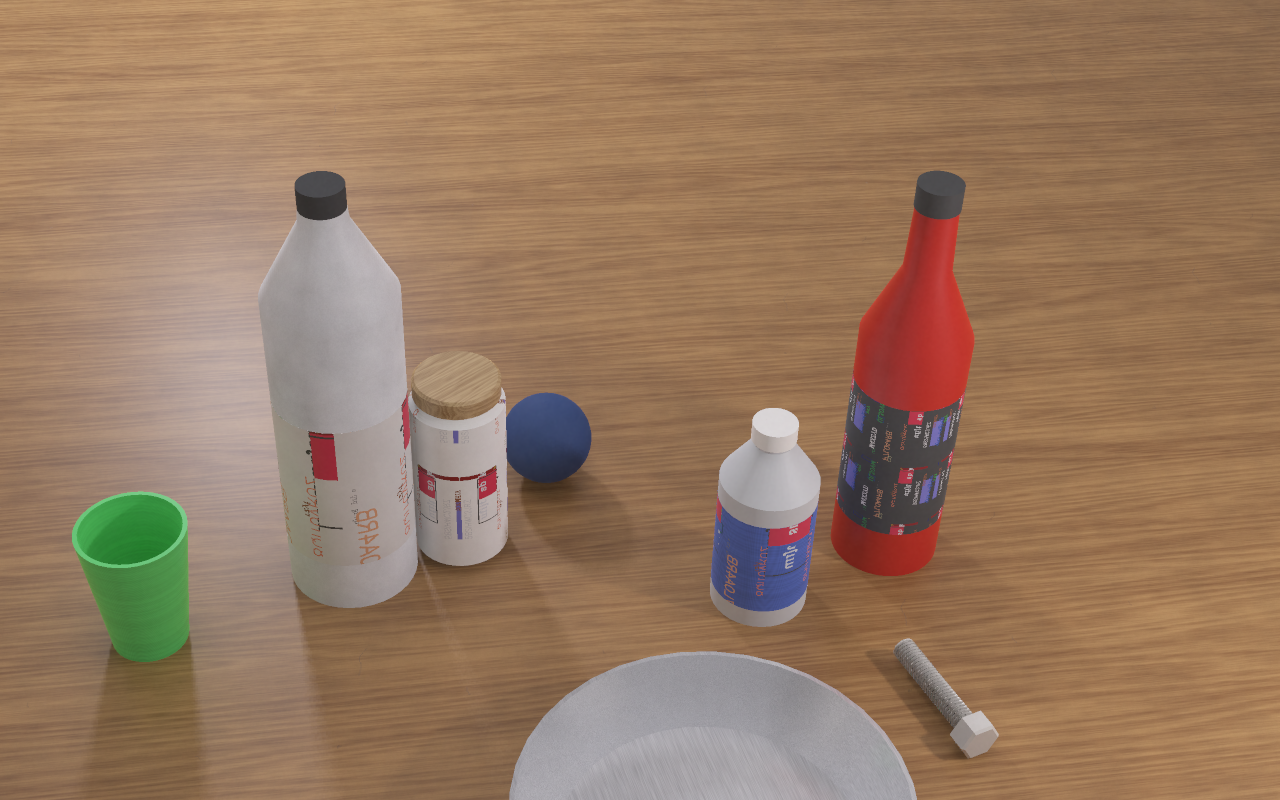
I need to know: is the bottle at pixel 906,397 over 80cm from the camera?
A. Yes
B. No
A. Yes
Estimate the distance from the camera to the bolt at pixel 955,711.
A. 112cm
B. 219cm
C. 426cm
A. 112cm
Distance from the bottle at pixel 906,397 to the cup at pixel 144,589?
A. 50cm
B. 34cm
A. 50cm
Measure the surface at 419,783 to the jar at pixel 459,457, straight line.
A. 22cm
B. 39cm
A. 22cm
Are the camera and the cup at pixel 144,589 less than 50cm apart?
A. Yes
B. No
B. No
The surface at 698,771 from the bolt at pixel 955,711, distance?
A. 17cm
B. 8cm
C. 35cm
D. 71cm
A. 17cm
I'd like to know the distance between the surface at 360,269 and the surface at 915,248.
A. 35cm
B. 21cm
A. 35cm
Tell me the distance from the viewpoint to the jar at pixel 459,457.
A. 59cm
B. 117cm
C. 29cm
B. 117cm
